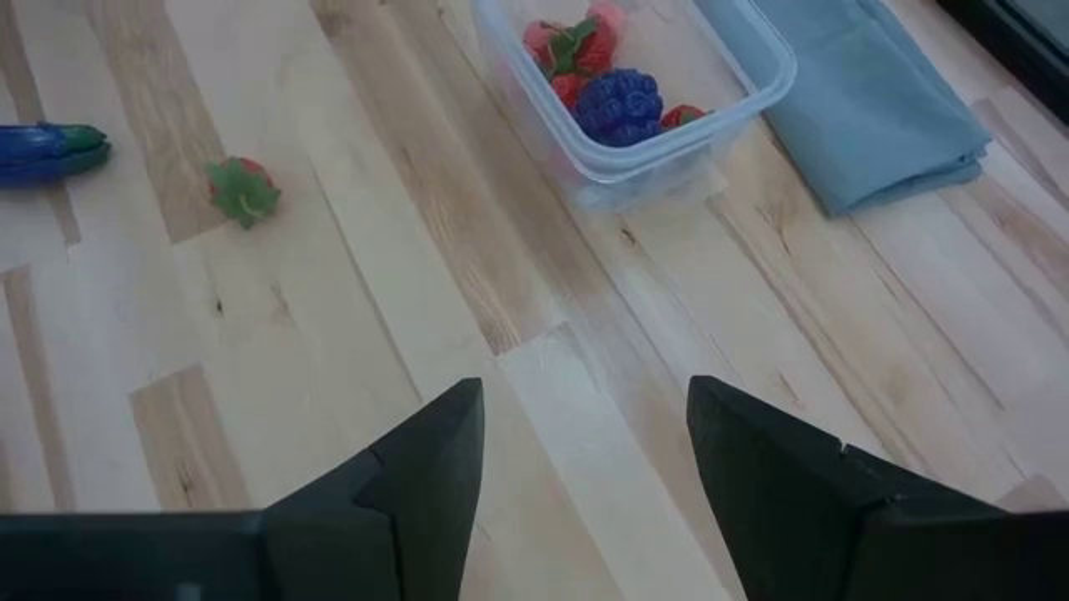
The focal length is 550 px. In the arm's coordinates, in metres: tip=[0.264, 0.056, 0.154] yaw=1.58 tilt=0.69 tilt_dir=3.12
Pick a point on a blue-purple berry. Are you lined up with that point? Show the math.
Blue-purple berry: at (618, 107)
Spot straight below the gripper: (549, 454)
Offset right in the picture: about 0.035 m
Offset up in the picture: about 0.178 m
Picture right, in the arm's axes = (cos(yaw), sin(yaw)) = (cos(1.58), sin(1.58)) = (-0.009, 1.000)
Picture up, in the arm's axes = (-sin(yaw), cos(yaw)) = (-1.000, -0.009)
Move = offset right * picture right + offset up * picture up = 0.035 * (-0.009, 1.000) + 0.178 * (-1.000, -0.009) = (-0.178, 0.033) m
New position = tip + move = (0.264, 0.056) + (-0.178, 0.033) = (0.086, 0.089) m
Length of the move = sqrt((-0.178)^2 + 0.033^2) = 0.181 m
Lined up (within 0.02 m)? 0.181 >= 0.02, so no
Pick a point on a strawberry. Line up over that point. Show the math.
Strawberry: at (570, 82)
Spot straight below the gripper: (549, 454)
Offset right in the picture: about 0.011 m
Offset up in the picture: about 0.207 m
Picture right, in the arm's axes = (cos(yaw), sin(yaw)) = (cos(1.58), sin(1.58)) = (-0.009, 1.000)
Picture up, in the arm's axes = (-sin(yaw), cos(yaw)) = (-1.000, -0.009)
Move = offset right * picture right + offset up * picture up = 0.011 * (-0.009, 1.000) + 0.207 * (-1.000, -0.009) = (-0.207, 0.009) m
New position = tip + move = (0.264, 0.056) + (-0.207, 0.009) = (0.057, 0.065) m
Length of the move = sqrt((-0.207)^2 + 0.009^2) = 0.207 m
Lined up before the move (within 0.02 m)? 0.207 >= 0.02, so no
